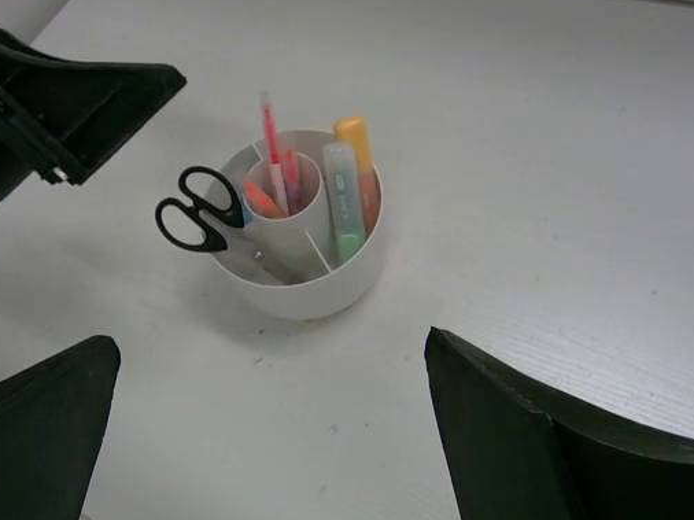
(1) How far to the left or right of where the gripper is pointing is the orange marker at (x=264, y=205)? A rough figure will do.
Solution: Left: 13 mm.
(2) Along the tool's pointing axis, how far past the tip is the orange marker at (x=264, y=205)? A rough figure will do.
Solution: 229 mm.
